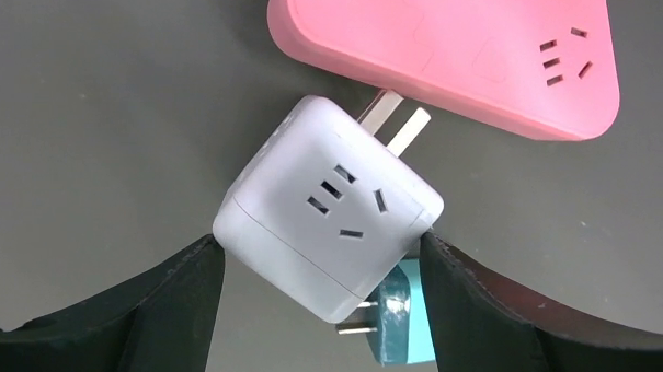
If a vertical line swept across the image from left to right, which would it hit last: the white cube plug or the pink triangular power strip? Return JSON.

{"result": "the pink triangular power strip"}

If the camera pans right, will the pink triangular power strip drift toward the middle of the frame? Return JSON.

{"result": "yes"}

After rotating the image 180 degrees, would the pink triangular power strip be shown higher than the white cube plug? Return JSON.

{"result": "no"}

